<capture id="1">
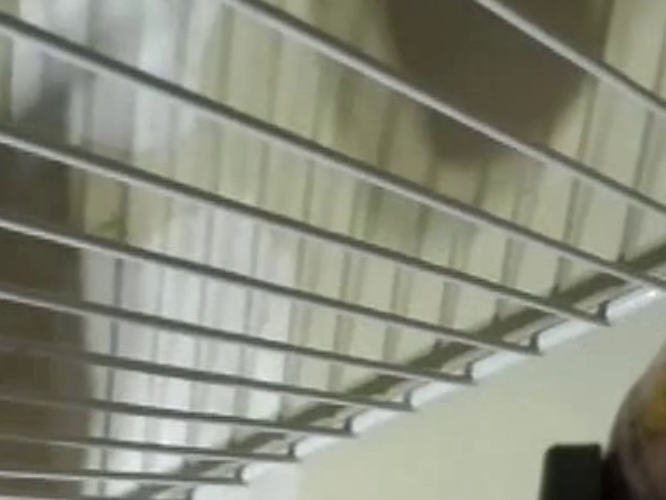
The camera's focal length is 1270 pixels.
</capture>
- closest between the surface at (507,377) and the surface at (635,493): The surface at (635,493).
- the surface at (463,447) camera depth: 42.3 centimetres.
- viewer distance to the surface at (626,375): 38.1 centimetres.
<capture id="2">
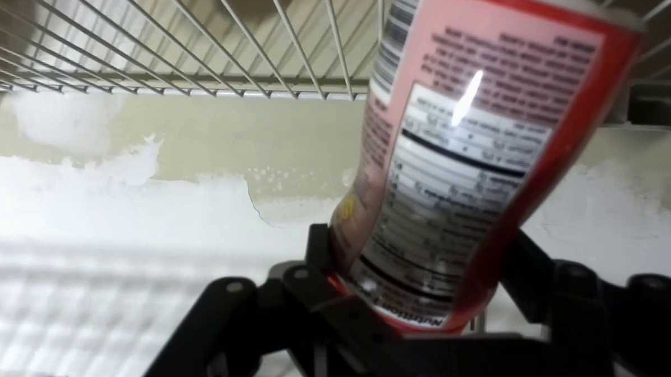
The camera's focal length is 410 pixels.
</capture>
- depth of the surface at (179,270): 39.8 centimetres.
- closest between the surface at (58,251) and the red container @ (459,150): The red container @ (459,150).
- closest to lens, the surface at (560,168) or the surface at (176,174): The surface at (560,168).
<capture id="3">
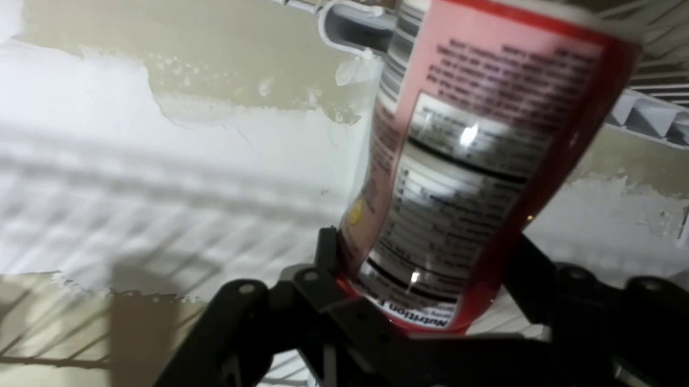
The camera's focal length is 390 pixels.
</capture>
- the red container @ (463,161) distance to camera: 10.2 centimetres.
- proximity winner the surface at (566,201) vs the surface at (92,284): The surface at (92,284).
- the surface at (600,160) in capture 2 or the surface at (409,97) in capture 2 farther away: The surface at (600,160) in capture 2.
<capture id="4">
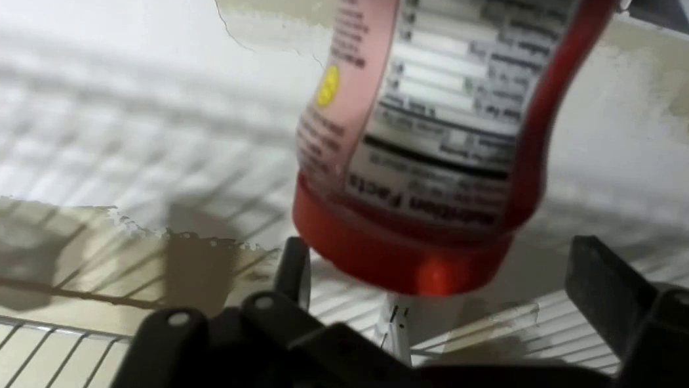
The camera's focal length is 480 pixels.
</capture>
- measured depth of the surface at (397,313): 47.0 centimetres.
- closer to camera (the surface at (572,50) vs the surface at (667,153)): The surface at (572,50).
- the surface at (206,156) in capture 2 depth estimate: 40.3 centimetres.
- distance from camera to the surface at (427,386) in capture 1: 43.3 centimetres.
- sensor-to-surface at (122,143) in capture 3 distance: 34.2 centimetres.
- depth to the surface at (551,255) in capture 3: 44.8 centimetres.
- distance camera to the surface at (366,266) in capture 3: 13.3 centimetres.
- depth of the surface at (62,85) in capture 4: 36.1 centimetres.
